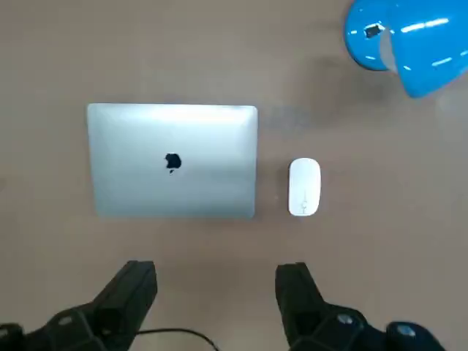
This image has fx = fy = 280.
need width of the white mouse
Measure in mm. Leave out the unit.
62
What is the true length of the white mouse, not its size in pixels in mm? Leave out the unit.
111
